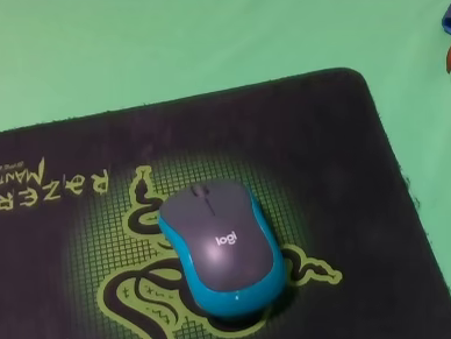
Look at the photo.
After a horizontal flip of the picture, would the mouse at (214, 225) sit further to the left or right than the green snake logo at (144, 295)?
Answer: left
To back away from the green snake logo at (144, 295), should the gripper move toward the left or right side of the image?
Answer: right
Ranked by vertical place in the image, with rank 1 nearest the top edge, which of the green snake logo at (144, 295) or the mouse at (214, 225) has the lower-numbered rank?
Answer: the mouse
